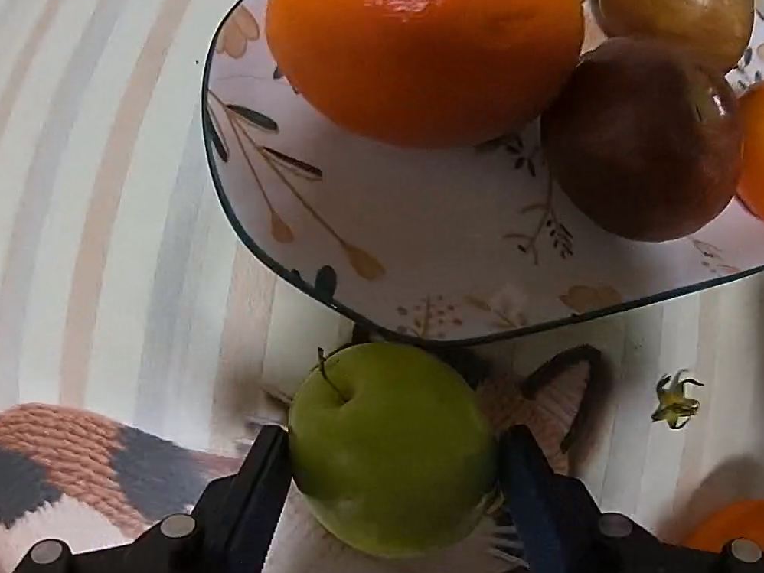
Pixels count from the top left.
If the red apple seen at (642, 141) were moved slightly leftward in the frame, would it get farther from the green apple seen at (393, 450) in the image? No.
What sign is the red apple seen at (642, 141)'s horizontal offset from centre if leftward counts as positive, positive or negative? Negative.
